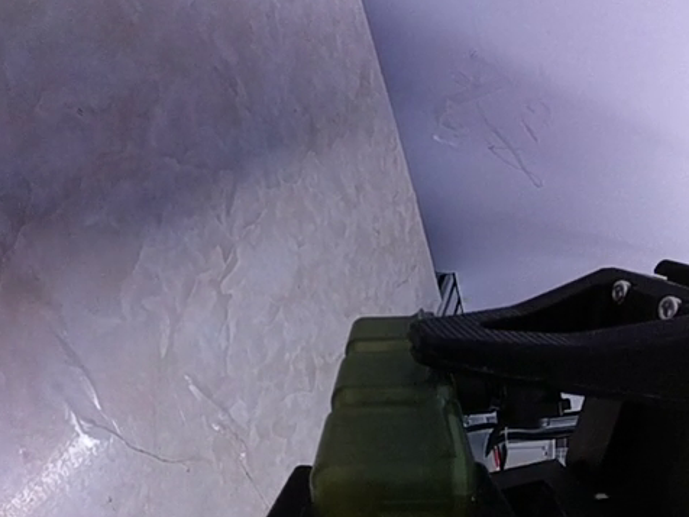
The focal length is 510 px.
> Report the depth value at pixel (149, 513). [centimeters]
about 18.8 cm
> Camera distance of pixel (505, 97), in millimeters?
about 603 mm
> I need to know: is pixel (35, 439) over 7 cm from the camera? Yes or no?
yes
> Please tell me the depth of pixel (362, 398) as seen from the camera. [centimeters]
about 8.6 cm
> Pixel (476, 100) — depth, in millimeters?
about 617 mm
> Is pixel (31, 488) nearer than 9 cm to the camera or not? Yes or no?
no
